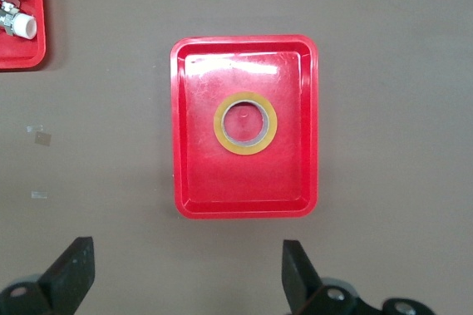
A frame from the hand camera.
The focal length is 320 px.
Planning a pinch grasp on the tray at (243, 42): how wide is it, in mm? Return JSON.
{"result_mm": 264}
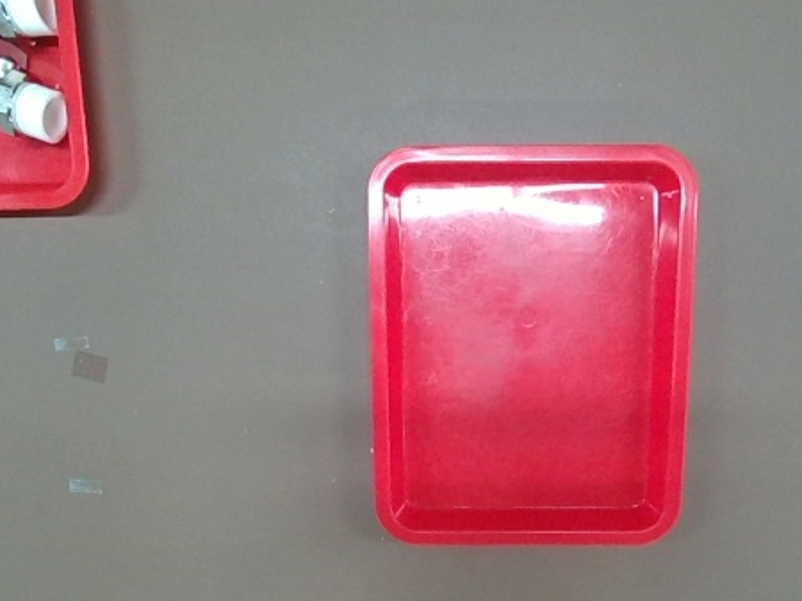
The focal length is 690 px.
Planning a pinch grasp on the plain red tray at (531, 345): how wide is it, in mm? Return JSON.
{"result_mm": 263}
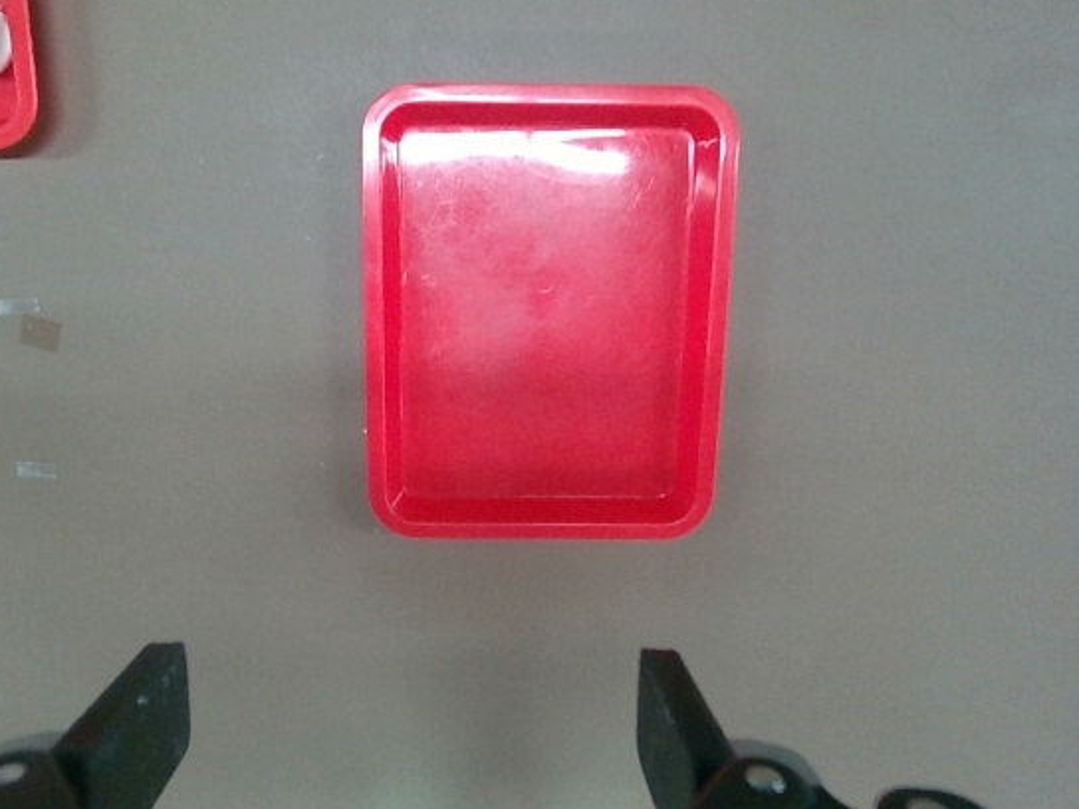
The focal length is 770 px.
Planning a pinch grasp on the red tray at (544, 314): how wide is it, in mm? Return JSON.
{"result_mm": 264}
